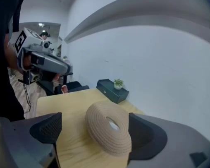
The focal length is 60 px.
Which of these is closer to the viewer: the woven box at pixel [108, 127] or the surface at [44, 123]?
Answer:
The surface at [44, 123]
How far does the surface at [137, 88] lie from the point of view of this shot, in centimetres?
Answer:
About 44.5 centimetres
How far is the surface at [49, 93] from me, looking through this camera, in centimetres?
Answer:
About 48.9 centimetres
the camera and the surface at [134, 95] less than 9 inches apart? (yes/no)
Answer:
No
